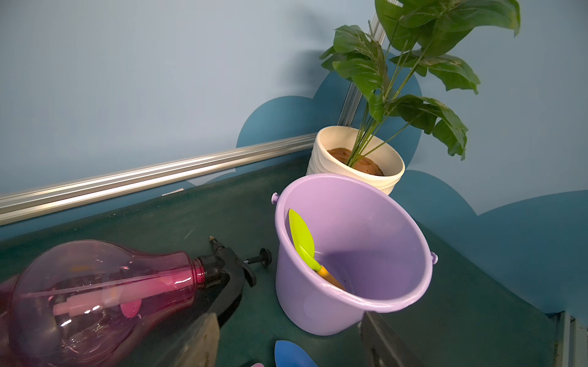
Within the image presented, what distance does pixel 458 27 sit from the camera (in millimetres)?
274

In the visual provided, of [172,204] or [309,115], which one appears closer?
[172,204]

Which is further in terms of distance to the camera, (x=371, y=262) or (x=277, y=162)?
(x=277, y=162)

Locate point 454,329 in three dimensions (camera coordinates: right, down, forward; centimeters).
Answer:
(31.4, 23.2, 39.1)

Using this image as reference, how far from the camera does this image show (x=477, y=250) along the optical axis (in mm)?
564

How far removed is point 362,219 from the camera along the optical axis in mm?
366

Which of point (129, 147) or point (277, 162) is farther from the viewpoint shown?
point (277, 162)

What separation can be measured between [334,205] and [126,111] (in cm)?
39.2

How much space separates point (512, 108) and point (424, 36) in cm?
28.5

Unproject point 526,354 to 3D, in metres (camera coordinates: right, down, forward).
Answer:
(0.454, 0.275, 0.390)

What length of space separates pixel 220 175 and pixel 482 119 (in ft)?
2.11

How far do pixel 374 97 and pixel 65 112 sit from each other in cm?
48.8

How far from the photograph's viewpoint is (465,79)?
16.02 inches

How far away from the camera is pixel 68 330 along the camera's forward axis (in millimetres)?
190

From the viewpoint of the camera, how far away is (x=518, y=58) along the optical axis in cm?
41.9

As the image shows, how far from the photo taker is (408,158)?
62.8cm

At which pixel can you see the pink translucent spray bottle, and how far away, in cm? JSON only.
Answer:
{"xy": [95, 292], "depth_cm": 20.8}

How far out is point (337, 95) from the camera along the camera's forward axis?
2.042 feet
